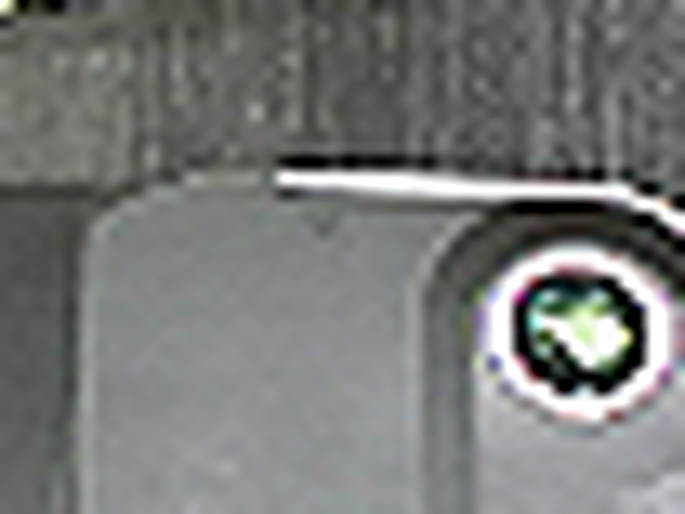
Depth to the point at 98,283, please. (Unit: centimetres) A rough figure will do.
About 43 centimetres from the camera.
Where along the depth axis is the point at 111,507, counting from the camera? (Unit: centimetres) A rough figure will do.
That's 42 centimetres.
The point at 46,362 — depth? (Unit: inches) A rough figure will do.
19 inches or so.
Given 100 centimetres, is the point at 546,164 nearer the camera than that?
Yes
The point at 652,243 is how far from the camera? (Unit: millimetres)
The camera is 419 millimetres from the point at 652,243.
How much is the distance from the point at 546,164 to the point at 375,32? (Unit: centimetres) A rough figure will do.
Around 12 centimetres, point to point.
